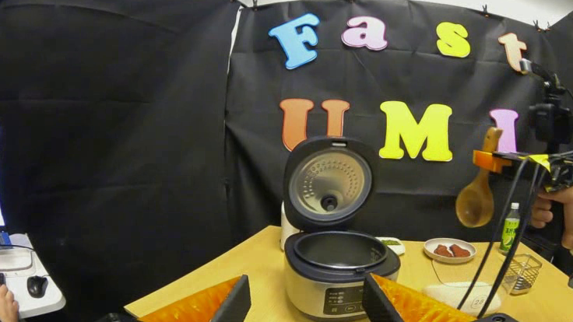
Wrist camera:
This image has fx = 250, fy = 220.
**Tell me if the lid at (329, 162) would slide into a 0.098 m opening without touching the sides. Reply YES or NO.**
NO.

